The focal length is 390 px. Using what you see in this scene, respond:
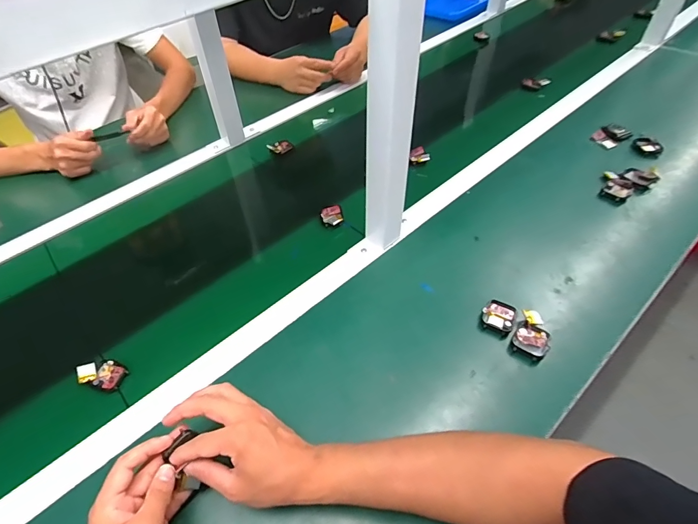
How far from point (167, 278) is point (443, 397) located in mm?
949

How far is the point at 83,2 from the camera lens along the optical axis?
0.758 ft

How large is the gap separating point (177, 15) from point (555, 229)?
1.810 ft

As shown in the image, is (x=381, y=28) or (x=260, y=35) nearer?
(x=381, y=28)

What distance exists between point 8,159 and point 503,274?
3.094 feet

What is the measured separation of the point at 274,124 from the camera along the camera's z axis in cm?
86.4

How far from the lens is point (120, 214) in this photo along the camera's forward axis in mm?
728

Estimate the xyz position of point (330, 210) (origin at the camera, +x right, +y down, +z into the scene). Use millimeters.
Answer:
(-34, -86, 660)

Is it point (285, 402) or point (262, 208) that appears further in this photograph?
point (262, 208)

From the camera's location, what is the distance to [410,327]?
516 mm

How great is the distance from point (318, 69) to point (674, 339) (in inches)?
45.93

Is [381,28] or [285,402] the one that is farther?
[285,402]

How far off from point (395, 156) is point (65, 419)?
0.51 m

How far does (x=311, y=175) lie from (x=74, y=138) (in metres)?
0.55

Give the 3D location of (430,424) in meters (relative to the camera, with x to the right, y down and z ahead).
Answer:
(0.088, 0.178, 0.441)

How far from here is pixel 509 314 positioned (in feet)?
1.70

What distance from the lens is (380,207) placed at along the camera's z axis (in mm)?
548

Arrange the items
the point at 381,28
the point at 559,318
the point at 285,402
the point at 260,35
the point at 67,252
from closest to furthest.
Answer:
the point at 381,28 < the point at 285,402 < the point at 559,318 < the point at 67,252 < the point at 260,35

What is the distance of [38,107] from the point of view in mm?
836

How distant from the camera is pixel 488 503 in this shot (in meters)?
0.34

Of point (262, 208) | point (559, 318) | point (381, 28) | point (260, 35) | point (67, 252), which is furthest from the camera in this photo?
point (260, 35)

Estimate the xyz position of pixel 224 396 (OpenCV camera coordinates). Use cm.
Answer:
(-12.1, 12.9, 37.0)

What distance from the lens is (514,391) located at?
47.4cm
